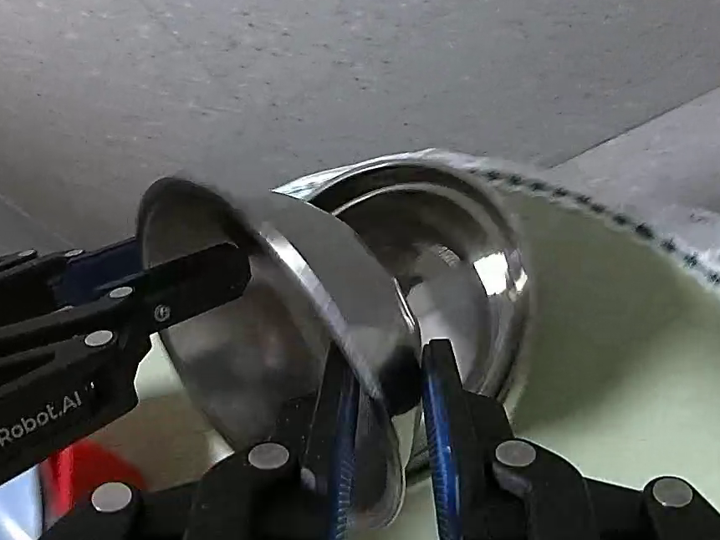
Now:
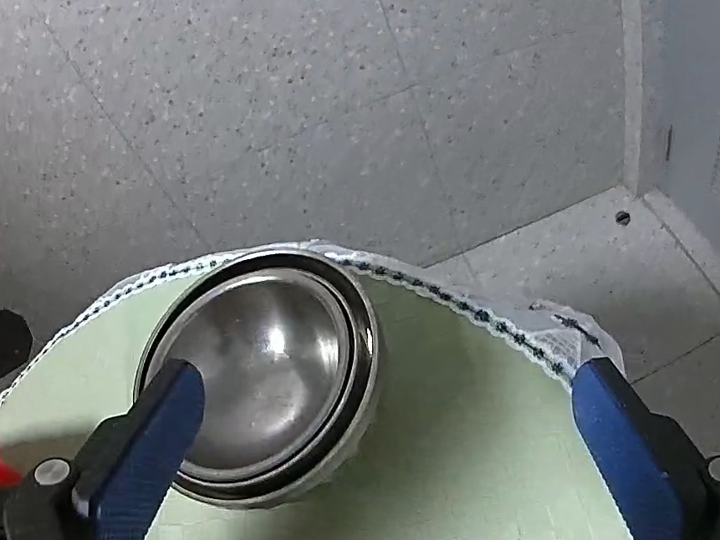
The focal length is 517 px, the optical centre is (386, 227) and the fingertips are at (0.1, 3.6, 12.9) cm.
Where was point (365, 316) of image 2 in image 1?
[508, 234]
